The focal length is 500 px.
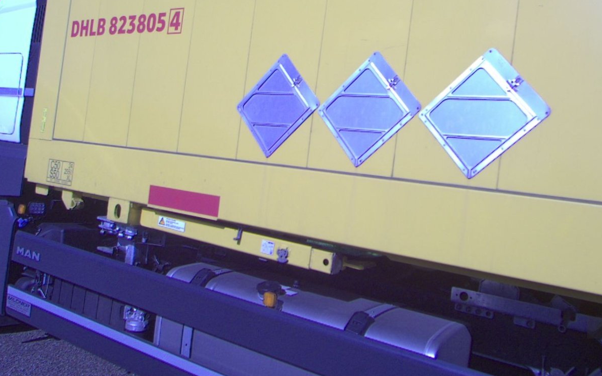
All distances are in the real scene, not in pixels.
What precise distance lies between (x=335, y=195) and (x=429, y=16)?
0.79 m

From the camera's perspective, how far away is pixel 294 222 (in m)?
2.22

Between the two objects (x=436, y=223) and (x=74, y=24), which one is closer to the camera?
(x=436, y=223)

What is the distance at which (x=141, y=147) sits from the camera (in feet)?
9.08

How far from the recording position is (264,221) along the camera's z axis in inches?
90.2

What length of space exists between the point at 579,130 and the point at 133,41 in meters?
2.31

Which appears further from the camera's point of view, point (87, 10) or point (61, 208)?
point (61, 208)

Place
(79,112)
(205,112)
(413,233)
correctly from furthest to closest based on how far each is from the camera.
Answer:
(79,112) → (205,112) → (413,233)

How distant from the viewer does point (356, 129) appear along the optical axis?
2095 mm

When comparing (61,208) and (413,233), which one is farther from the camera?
(61,208)

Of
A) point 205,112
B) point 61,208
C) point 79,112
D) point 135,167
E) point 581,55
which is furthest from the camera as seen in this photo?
point 61,208

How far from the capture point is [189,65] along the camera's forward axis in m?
2.58

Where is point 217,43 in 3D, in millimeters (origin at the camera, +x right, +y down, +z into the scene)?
(-416, -696, 2488)

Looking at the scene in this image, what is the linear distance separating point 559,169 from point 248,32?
59.0 inches

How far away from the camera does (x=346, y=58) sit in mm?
2117

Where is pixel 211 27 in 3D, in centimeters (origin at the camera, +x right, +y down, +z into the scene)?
(-46, -78, 252)

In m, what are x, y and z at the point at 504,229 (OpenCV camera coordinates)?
(0.72, 0.14, 1.77)

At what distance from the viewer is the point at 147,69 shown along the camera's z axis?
9.02 ft

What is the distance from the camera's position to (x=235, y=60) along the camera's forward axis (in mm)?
2432

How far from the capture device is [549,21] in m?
1.71

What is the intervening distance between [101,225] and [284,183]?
6.37ft

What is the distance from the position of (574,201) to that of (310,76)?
1147 mm

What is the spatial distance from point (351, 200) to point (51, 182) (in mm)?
2104
